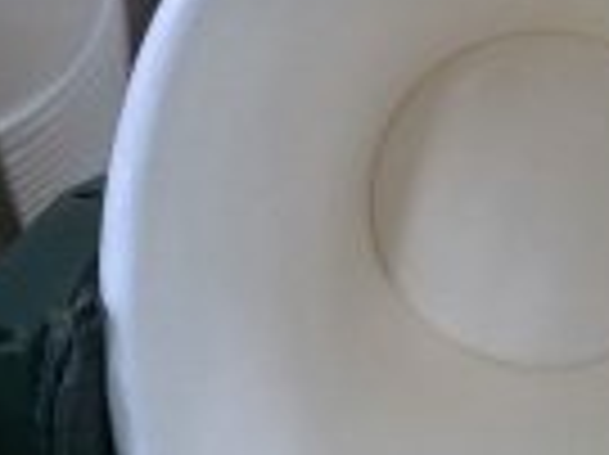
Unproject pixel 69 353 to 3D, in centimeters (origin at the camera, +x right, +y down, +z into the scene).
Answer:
(-1.7, 0.9, 7.4)

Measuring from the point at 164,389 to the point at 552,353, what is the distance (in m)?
0.075

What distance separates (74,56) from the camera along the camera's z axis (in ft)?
0.557

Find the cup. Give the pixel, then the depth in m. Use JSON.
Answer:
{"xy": [557, 263], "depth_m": 0.137}

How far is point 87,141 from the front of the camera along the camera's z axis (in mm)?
193

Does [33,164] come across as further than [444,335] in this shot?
Yes

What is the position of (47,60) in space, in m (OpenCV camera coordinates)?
(-0.041, -0.027, 0.163)

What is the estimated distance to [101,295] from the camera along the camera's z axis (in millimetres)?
79

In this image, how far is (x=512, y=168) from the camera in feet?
0.443

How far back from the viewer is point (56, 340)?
7.2cm

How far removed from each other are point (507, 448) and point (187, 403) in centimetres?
4.9

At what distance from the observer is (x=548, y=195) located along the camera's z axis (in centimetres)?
13.5

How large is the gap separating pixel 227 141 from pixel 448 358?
0.063 m

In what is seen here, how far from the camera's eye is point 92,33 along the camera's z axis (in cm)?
17.3

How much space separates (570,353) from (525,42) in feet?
0.148

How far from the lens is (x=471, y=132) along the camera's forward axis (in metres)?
0.134
